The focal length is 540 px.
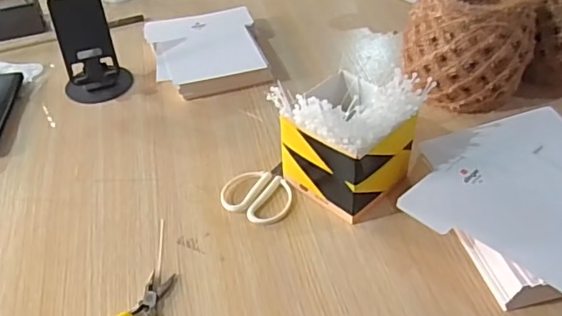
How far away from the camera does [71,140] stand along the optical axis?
2.277ft

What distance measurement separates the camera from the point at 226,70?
29.17 inches

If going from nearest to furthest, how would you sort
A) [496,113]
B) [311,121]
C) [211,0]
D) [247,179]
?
[311,121] → [247,179] → [496,113] → [211,0]

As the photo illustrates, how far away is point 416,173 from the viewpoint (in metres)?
0.60

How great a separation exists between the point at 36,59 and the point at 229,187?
451 millimetres

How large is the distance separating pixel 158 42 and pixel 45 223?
0.34 meters

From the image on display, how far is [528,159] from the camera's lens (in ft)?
1.77

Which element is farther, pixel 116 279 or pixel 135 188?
pixel 135 188

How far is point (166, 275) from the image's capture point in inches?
20.55

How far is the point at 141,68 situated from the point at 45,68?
0.496 feet

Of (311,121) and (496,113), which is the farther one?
(496,113)

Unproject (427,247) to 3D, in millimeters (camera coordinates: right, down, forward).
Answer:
(147, 90, 536)

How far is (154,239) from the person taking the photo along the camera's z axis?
1.844 ft

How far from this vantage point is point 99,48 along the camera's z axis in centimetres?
72.5

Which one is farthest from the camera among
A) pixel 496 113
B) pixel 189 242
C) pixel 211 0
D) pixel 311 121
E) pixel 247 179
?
pixel 211 0

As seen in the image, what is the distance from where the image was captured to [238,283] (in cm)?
51.4

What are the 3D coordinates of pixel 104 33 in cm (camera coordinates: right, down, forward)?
(-23.7, -16.6, 72.5)

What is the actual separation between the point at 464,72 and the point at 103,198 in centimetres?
44.8

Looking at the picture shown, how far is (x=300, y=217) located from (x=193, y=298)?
14.4 cm

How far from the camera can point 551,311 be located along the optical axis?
1.559ft

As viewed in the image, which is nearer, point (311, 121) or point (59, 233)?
point (311, 121)

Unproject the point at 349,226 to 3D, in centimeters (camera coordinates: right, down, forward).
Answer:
(7.1, 7.2, 56.2)

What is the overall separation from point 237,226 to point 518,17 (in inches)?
15.74
